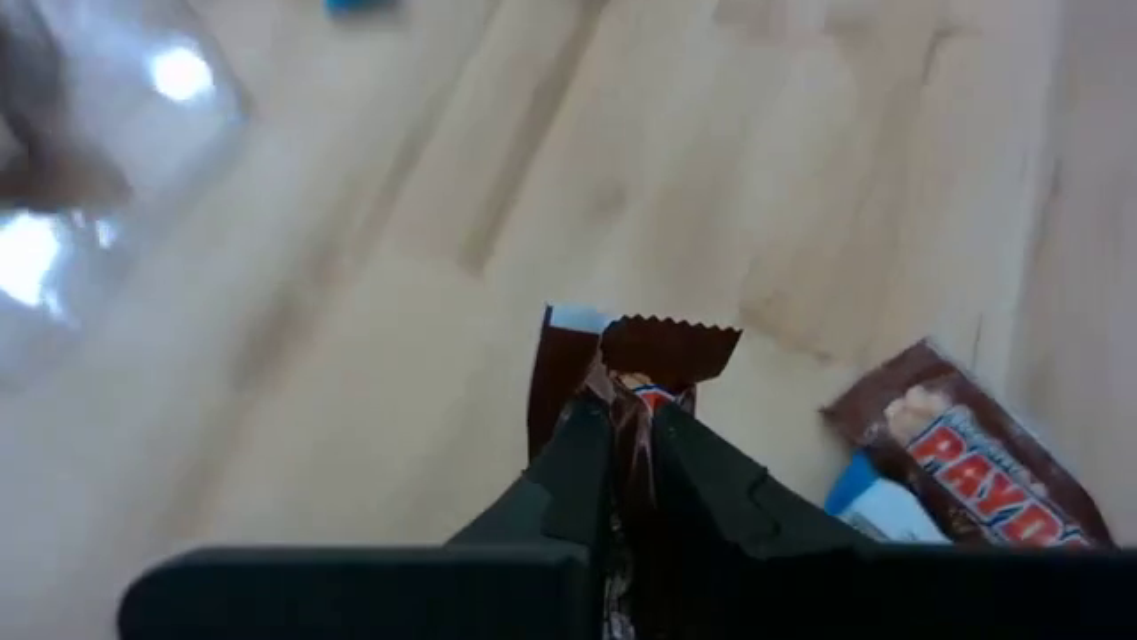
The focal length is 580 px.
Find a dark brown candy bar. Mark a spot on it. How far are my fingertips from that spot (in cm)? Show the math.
Where the fingertips would meet: pixel (626, 426), depth ≈ 11.0 cm
Dark brown candy bar: pixel (946, 441), depth ≈ 16.0 cm
Ahead = object depth − fingertip depth = 16.0 − 11.0 = 5.0 cm
Right of the fingertips ≈ 9.4 cm
Down from the fingertips ≈ 1.3 cm
Distance = √(ahead² + right² + down²) = √(5.0² + 9.4² + 1.3²) = 10.7 cm
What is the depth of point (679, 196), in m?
0.211
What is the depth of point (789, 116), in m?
0.221
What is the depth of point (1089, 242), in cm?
20.2
